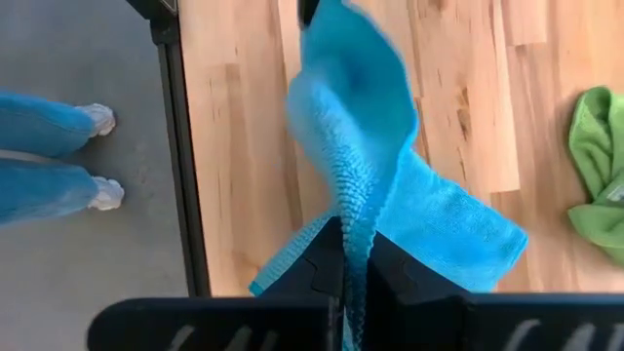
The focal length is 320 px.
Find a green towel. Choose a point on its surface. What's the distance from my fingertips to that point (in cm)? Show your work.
Where the fingertips would meet: at (347, 230), depth ≈ 10.9 cm
Green towel: at (597, 130), depth ≈ 31.8 cm
Ahead = object depth - fingertip depth = 31.8 - 10.9 = 20.9 cm
Right of the fingertips ≈ 27.3 cm
Down from the fingertips ≈ -6.6 cm
Total distance = √(ahead² + right² + down²) = √(20.9² + 27.3² + (-6.6)²) = 35.0 cm
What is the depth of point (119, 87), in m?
1.047
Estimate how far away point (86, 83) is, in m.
1.040
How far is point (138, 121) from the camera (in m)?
1.056
